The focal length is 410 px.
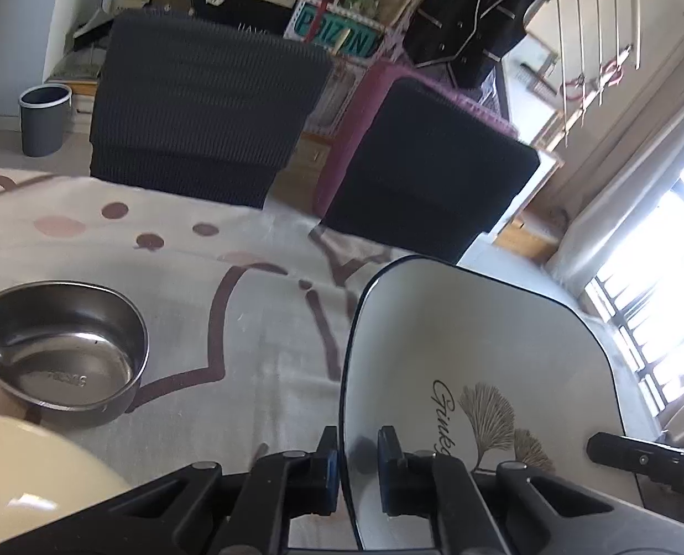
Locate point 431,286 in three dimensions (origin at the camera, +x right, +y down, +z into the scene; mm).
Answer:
(40, 4, 183)

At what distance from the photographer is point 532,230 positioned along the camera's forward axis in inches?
96.80

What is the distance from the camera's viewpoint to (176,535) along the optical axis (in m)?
0.057

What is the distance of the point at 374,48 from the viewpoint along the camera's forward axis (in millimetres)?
1620

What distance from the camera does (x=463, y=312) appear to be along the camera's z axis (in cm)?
18.8

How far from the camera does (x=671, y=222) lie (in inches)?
83.96

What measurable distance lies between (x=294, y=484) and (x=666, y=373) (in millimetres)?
2750

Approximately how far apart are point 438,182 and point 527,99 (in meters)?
1.339

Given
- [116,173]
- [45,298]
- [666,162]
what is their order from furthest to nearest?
[666,162] → [116,173] → [45,298]

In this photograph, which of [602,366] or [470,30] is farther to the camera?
[470,30]

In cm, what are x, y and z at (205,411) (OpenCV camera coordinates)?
(-9.1, 8.6, 25.2)

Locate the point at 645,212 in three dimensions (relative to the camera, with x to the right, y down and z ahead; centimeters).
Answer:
(201.0, -52.2, 221.2)

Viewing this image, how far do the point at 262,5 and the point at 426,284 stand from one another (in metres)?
1.766

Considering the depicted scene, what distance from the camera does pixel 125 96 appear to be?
23.34 inches

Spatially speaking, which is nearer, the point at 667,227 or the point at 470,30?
the point at 470,30

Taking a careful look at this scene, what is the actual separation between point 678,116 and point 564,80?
1040 millimetres

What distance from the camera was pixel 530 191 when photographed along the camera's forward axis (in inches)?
88.79

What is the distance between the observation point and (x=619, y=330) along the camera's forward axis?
233.1 centimetres

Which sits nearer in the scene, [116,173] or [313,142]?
[116,173]

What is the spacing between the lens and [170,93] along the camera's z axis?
618 mm

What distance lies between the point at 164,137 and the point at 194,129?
0.186 feet

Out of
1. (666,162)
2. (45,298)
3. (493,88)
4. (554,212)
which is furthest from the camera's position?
(554,212)

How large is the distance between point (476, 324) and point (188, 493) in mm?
152
